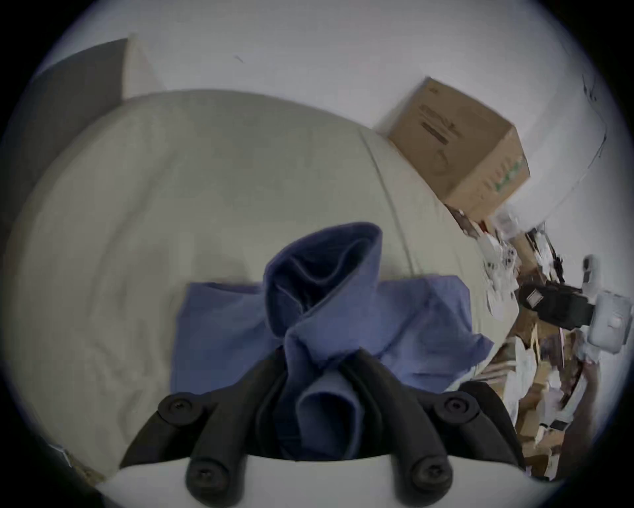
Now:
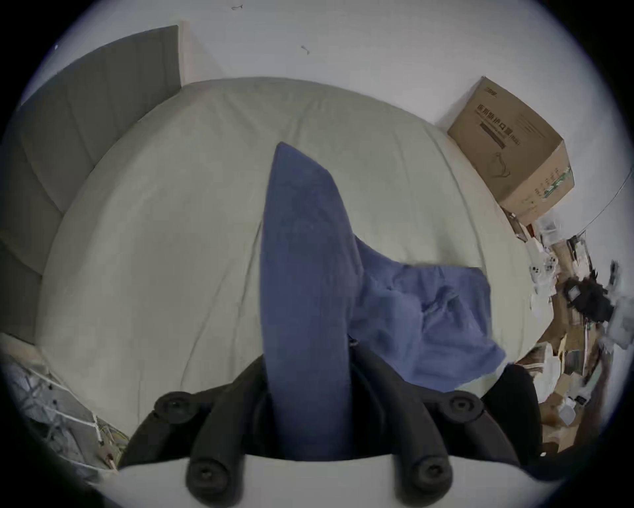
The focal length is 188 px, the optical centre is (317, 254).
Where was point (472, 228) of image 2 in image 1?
[394, 222]
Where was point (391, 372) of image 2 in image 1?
on the gripper
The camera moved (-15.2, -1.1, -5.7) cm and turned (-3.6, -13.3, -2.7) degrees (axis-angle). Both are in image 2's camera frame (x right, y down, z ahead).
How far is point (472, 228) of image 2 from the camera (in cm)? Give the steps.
Same point in image 1: (394, 222)
Lens distortion: too large to triangulate
Depth by eye ≈ 36.9 cm
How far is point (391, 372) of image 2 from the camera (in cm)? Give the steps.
Same point in image 1: it moves with the camera, so can't triangulate
Depth by eye ≈ 6.6 cm
